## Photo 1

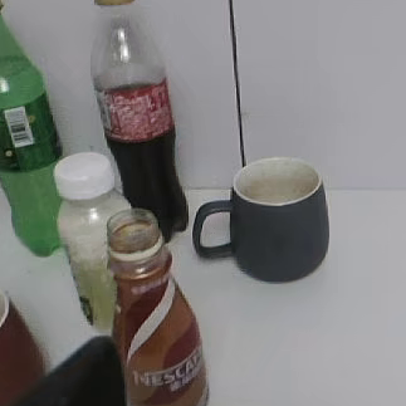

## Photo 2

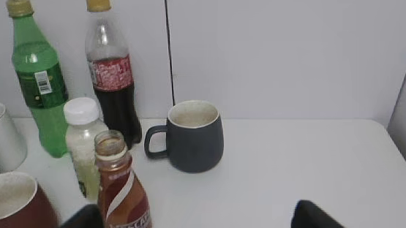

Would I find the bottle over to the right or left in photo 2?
left
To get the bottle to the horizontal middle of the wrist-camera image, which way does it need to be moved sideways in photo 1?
right
